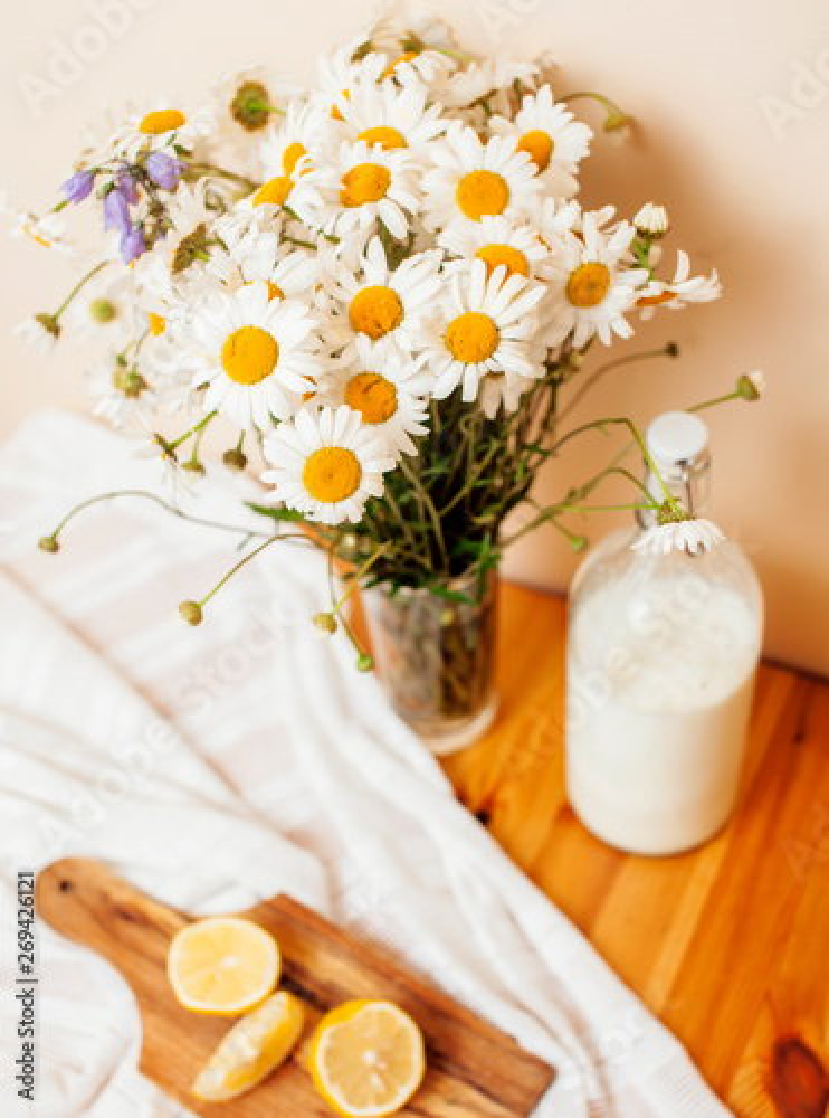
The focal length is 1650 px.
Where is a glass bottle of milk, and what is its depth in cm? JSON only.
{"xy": [660, 671], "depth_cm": 86.7}
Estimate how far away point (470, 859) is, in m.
0.939
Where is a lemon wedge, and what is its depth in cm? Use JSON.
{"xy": [253, 1049], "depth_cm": 84.9}
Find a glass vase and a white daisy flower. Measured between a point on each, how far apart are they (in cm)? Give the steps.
Glass vase: pixel (439, 656), depth ≈ 96.5 cm
White daisy flower: pixel (253, 354), depth ≈ 70.1 cm
Difference across the image ≈ 16.6 cm
Depth difference = 96.5 - 70.1 = 26.4 cm
Straight-line distance = √(difference across the image² + depth difference²) = √(16.6² + 26.4²) = 31.2 cm
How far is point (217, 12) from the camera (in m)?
0.878
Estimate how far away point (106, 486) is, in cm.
117.0
